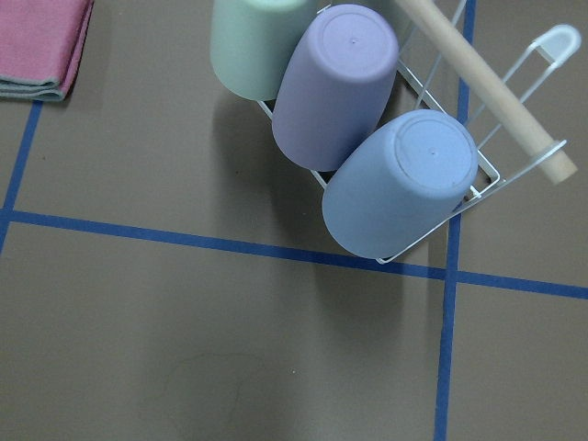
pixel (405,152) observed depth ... 22 centimetres
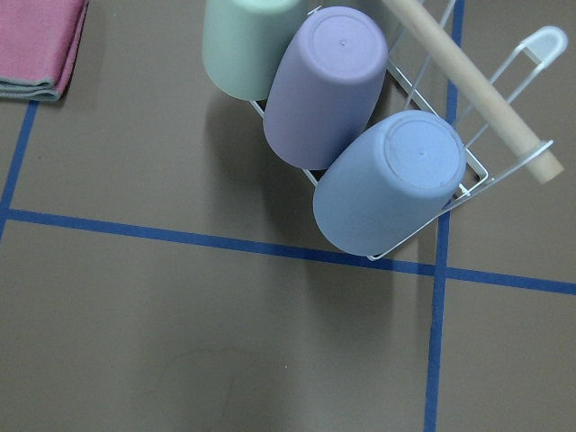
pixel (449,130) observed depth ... 23 centimetres
